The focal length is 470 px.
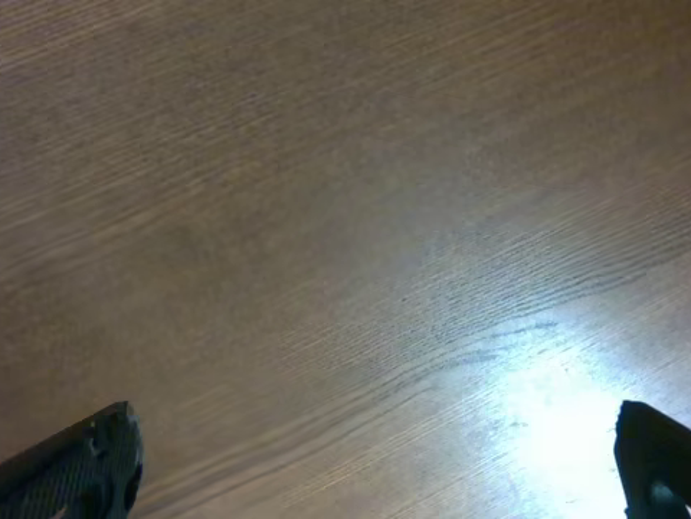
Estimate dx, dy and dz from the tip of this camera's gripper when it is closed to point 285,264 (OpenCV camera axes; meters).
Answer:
(-0.039, -0.031, 0.187)

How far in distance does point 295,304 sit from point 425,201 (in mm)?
103

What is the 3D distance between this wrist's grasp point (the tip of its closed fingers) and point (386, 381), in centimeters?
21.7

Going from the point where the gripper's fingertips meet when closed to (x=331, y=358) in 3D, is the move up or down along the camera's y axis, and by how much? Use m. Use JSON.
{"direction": "down", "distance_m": 0.028}

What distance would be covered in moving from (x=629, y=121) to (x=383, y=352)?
0.744 feet

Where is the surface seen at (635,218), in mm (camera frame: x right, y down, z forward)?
(204, -29, 317)

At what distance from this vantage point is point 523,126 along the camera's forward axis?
293 millimetres

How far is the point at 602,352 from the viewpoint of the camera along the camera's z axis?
33.1cm

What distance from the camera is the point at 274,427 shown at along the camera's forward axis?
0.298 metres

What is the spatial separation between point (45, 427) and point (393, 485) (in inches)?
8.60

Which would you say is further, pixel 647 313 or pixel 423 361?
pixel 647 313

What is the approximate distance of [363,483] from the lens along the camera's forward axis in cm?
31.5

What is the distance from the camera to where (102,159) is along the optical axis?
25.6 centimetres

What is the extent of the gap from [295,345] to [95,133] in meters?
0.163

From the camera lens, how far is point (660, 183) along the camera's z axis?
0.316m

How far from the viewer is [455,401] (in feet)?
1.038

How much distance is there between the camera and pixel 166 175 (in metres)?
0.263

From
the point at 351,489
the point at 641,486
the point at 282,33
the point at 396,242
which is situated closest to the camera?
the point at 641,486

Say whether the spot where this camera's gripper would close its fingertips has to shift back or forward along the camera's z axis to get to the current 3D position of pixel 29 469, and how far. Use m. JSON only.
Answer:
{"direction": "back", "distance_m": 0.026}

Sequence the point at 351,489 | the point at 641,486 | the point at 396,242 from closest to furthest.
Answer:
1. the point at 641,486
2. the point at 396,242
3. the point at 351,489

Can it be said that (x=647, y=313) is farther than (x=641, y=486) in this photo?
Yes

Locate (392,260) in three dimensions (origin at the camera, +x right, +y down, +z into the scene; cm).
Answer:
(3.0, 0.0, 29.2)

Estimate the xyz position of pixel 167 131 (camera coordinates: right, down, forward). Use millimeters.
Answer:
(-97, -70, 259)

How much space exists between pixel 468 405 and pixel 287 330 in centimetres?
13.7

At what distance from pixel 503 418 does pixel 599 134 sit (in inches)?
8.09

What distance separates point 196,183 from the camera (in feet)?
0.873

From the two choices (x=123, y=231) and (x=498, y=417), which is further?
(x=498, y=417)
